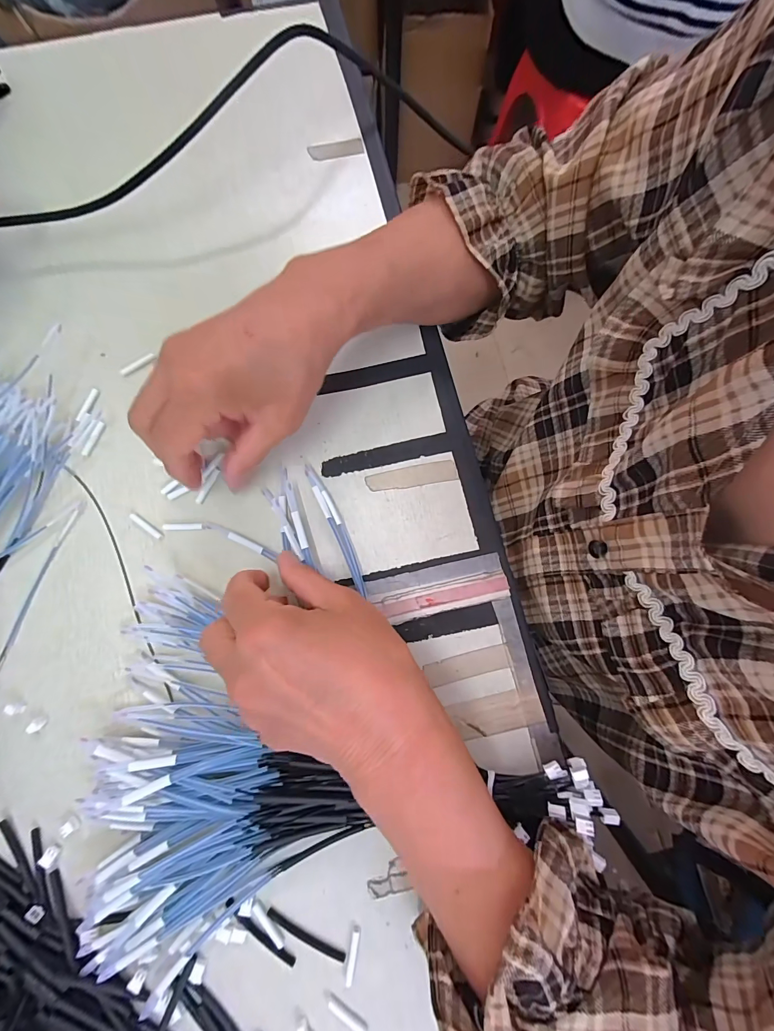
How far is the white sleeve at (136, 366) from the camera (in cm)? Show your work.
Edge pixels: (120, 374), (156, 355)
Actual size ≈ 2.9 cm
Size in pixels = sqrt((156 - 120)^2 + (374 - 355)^2) = 41 px
Focal length ≈ 380 px
Distance from the camera = focal length * actual size / size in pixels = 380 * 2.9 / 41 = 26.9 cm
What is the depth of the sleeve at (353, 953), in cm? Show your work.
Edge pixels: (357, 925), (346, 988)
Actual size ≈ 3.5 cm
Size in pixels = sqrt((357 - 346)^2 + (988 - 925)^2) = 64 px
Distance from the camera = focal length * actual size / size in pixels = 380 * 3.5 / 64 = 20.8 cm
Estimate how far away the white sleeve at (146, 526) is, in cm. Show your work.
Edge pixels: (129, 513), (162, 539)
Actual size ≈ 2.7 cm
Size in pixels = sqrt((162 - 129)^2 + (539 - 513)^2) = 42 px
Distance from the camera = focal length * actual size / size in pixels = 380 * 2.7 / 42 = 24.4 cm
